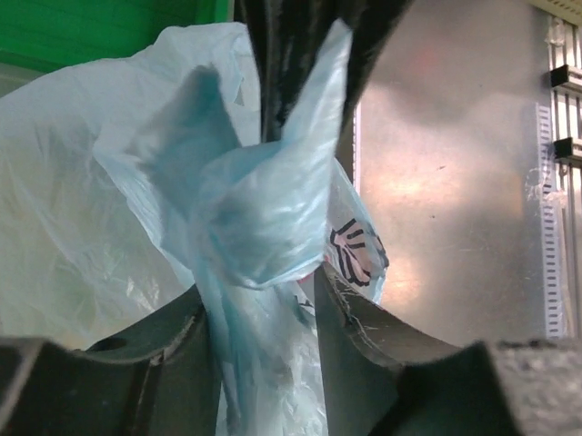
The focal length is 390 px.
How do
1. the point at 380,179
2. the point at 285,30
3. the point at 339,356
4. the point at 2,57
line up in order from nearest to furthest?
the point at 285,30, the point at 339,356, the point at 2,57, the point at 380,179

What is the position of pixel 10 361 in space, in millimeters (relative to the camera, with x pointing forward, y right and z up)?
(32, -24, -12)

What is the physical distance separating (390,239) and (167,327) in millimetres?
430

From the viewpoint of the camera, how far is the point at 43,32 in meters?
0.34

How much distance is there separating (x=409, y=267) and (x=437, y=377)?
47.1 cm

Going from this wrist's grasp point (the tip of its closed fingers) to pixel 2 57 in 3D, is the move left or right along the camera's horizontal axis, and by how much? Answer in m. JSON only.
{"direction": "left", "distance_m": 0.230}

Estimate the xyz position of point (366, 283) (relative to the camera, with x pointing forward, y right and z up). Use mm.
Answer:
(244, 47, -41)

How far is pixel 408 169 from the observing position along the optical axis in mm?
509

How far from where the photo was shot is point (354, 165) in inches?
18.65

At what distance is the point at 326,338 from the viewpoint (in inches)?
4.29

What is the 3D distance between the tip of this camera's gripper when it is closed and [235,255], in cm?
7.9

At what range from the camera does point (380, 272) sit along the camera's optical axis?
240 millimetres

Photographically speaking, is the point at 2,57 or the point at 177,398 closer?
the point at 177,398

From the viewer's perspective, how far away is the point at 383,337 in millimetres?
77

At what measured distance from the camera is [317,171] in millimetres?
72

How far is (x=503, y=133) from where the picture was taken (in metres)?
0.59

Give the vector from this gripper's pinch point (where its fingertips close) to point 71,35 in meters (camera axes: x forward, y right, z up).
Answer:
(0.205, -0.197, 0.189)

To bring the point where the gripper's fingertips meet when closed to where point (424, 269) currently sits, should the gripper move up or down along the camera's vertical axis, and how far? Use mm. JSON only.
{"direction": "down", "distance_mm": 46}

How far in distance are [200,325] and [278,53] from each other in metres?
0.06

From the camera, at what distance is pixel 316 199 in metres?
0.07

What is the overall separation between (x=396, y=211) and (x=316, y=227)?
17.24 inches

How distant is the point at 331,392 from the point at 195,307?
43 mm

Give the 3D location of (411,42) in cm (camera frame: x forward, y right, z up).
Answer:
(53.5, 16.3, 23.9)

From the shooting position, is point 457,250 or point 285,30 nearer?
point 285,30

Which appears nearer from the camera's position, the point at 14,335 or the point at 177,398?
the point at 177,398

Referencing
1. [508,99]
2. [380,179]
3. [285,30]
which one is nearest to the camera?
[285,30]

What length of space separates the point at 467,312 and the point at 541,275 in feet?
0.54
